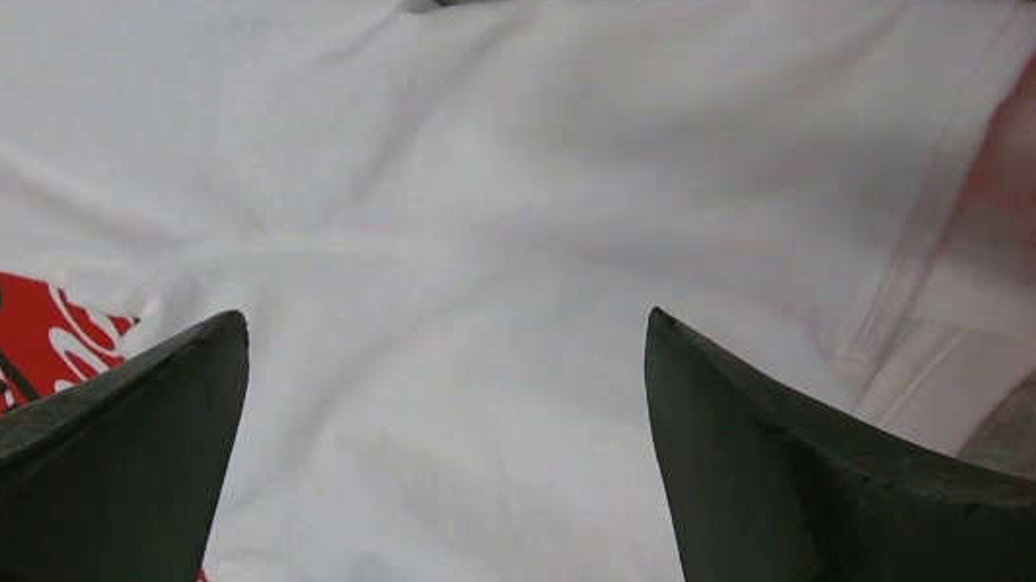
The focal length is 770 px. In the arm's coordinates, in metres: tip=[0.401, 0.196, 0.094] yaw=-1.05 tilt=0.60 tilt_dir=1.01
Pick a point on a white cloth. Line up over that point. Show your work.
White cloth: pixel (446, 205)
Going straight down, the gripper lands at: (534, 215)
Gap right in the picture ≈ -0.025 m
Gap up in the picture ≈ 0.002 m
Picture right, in the arm's axes = (cos(yaw), sin(yaw)) = (cos(-1.05), sin(-1.05)) = (0.498, -0.867)
Picture up, in the arm's axes = (-sin(yaw), cos(yaw)) = (0.867, 0.498)
Move = gap right × picture right + gap up × picture up = -0.025 × (0.498, -0.867) + 0.002 × (0.867, 0.498) = (-0.011, 0.023) m
New position = tip + move = (0.401, 0.196) + (-0.011, 0.023) = (0.390, 0.219) m
Length of the move = √((-0.011)² + 0.023²) = 0.025 m
Lined up before the move (within 0.02 m)? 0.025 ≥ 0.02, so no
